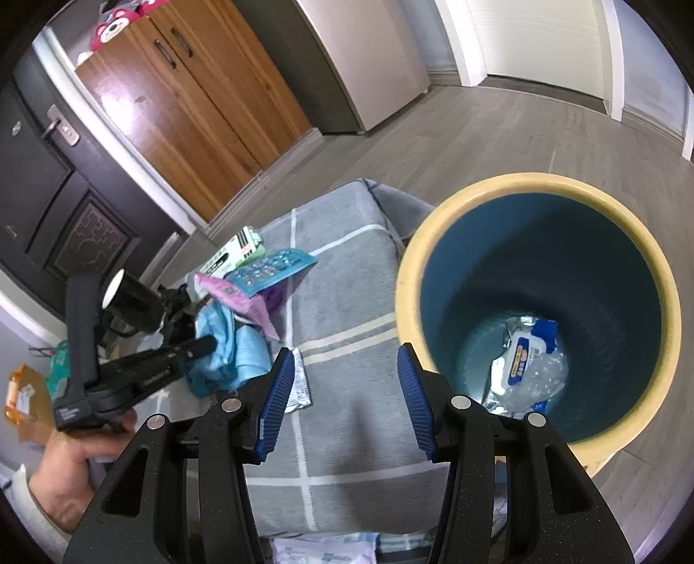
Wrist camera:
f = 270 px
Order point (x=383, y=289) and point (x=328, y=242) by distance to the camera: which is closest?
point (x=383, y=289)

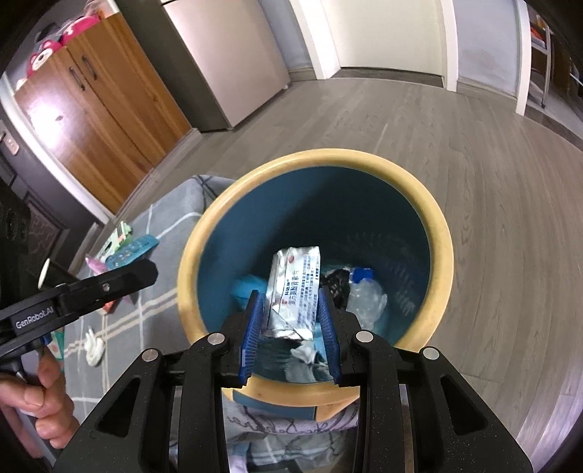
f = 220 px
Order point (x=191, y=349) and point (x=174, y=299) by distance to the camera: which is closest?
point (x=191, y=349)

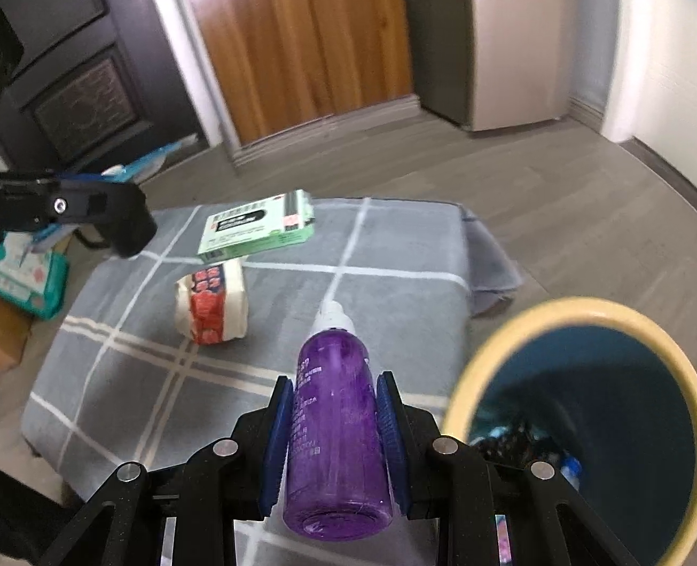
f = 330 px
Order point (x=551, y=232) and point (x=535, y=325) by distance to the camera: which is closest?
point (x=535, y=325)

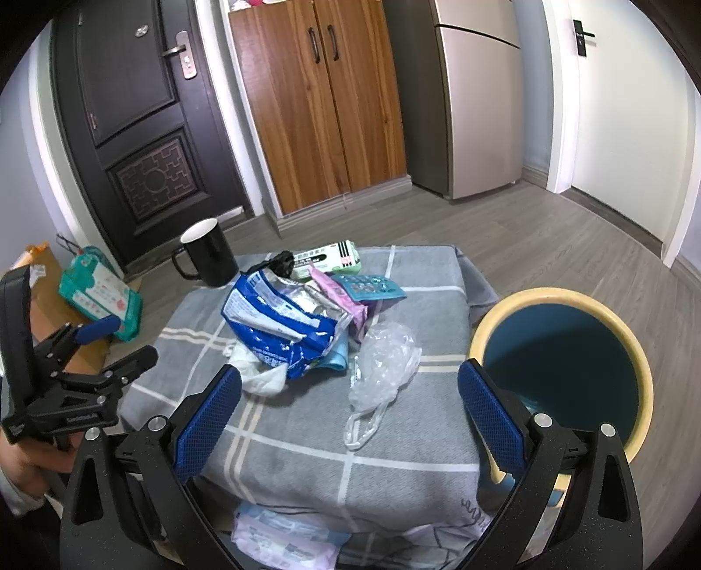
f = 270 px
Order point (x=249, y=391) and point (x=164, y=157) by distance to the camera: which is closest?
point (x=249, y=391)

